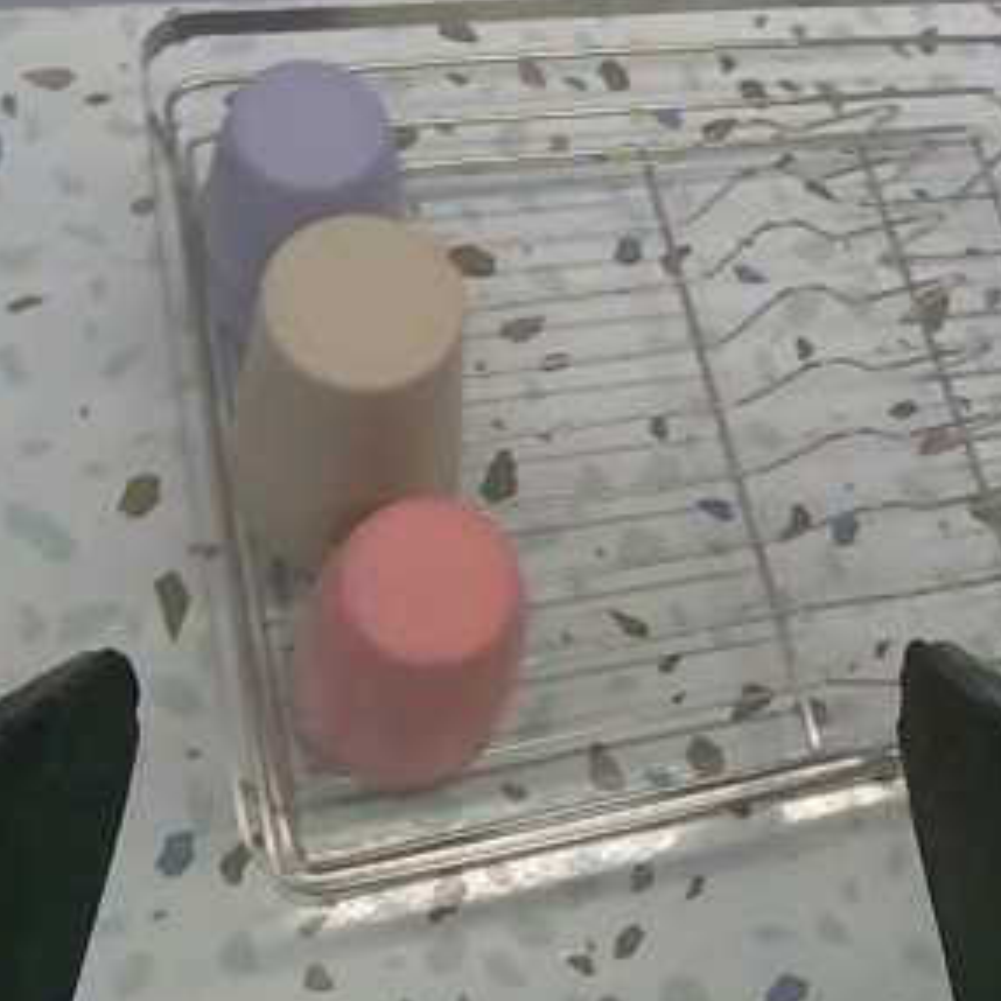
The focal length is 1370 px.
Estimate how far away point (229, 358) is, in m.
0.55
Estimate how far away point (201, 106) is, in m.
0.60
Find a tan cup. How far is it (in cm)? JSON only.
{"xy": [351, 376], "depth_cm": 39.0}
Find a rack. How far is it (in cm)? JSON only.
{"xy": [866, 355], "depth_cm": 62.4}
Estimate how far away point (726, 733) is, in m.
0.54
